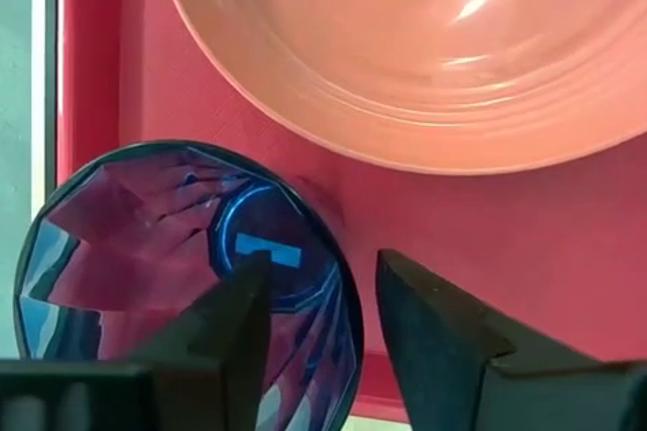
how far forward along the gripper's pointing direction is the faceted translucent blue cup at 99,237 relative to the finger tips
0.2 in in the pointing direction.
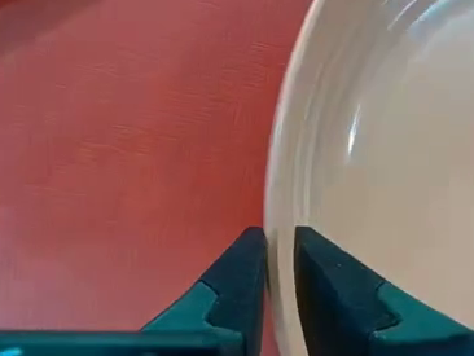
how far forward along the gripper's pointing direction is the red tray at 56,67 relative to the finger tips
1.8 in in the pointing direction.
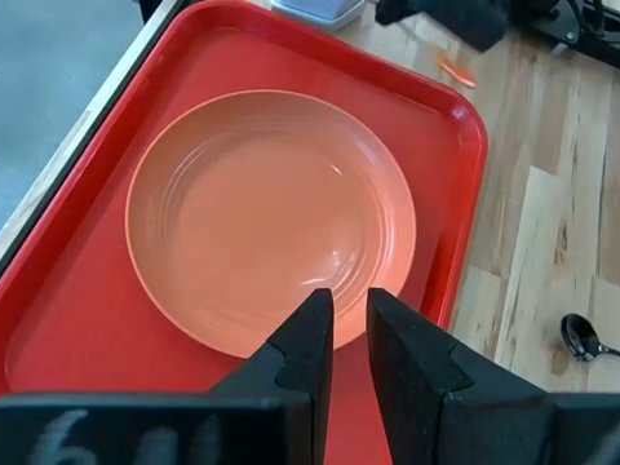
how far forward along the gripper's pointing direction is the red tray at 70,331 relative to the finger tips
7.6 in in the pointing direction.
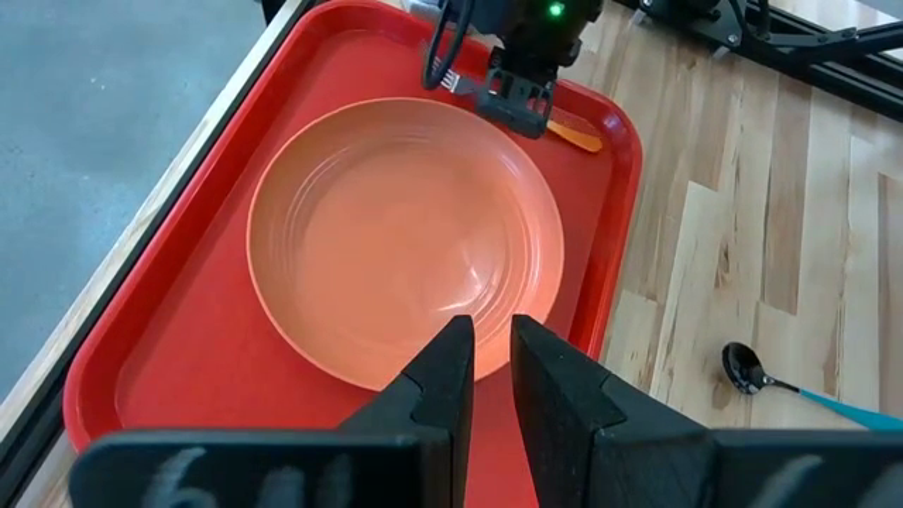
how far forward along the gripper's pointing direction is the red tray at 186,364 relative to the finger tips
7.5 in in the pointing direction.
